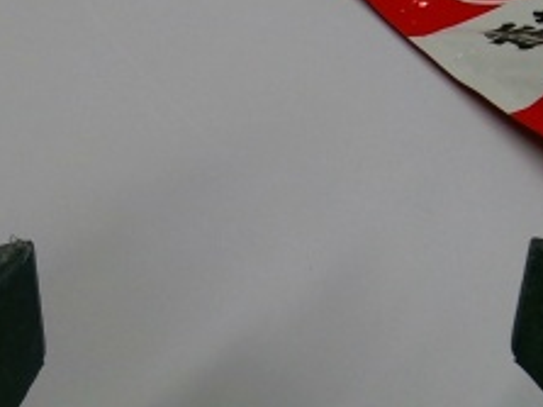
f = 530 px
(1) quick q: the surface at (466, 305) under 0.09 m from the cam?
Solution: No.
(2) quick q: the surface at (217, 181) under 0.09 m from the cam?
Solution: No.
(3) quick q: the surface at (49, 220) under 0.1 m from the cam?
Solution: No.
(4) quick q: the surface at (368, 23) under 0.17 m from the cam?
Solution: No.
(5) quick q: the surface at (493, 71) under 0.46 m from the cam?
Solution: Yes.
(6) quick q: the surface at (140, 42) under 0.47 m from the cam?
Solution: Yes.
